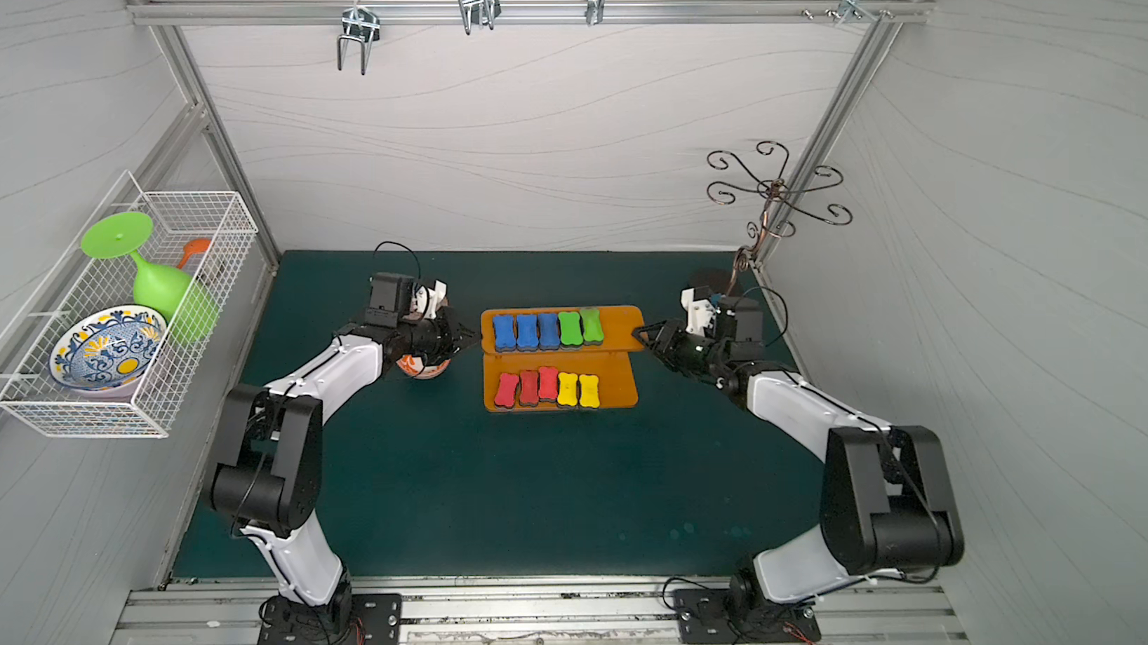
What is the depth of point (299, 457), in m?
0.48
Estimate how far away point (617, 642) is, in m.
0.75
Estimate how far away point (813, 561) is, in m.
0.56
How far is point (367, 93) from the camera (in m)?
0.96
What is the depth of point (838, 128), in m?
0.98
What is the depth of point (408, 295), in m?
0.78
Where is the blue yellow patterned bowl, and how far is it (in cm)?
(112, 348), 64.0 cm
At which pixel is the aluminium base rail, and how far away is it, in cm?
(439, 622), 76.7 cm
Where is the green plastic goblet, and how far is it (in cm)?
(121, 235), 59.2 cm
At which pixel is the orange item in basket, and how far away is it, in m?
(193, 247), 0.783 m
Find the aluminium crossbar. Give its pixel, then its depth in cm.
(837, 10), 79.4 cm
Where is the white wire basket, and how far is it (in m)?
(132, 322), 0.640 m
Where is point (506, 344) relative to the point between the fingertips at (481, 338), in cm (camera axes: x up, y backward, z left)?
-0.8, 2.8, -4.4
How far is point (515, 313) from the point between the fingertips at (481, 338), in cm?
7.5
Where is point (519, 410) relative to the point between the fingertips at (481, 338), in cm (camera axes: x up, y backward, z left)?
-14.0, -6.5, -7.0
